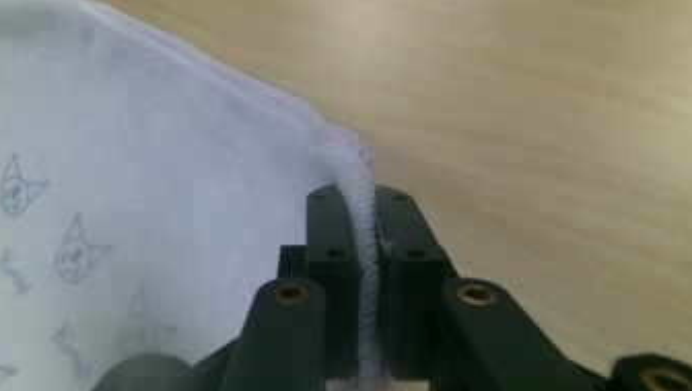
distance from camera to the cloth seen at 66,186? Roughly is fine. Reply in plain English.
It's roughly 170 millimetres from the lens.
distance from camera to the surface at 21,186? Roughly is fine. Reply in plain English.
It's roughly 171 millimetres from the lens.
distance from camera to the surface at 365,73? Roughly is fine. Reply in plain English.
It's roughly 243 millimetres from the lens.
